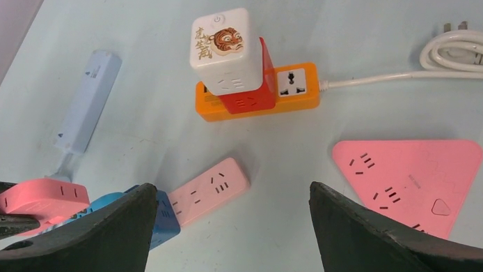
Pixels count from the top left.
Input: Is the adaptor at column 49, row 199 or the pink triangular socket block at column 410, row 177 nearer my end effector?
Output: the adaptor
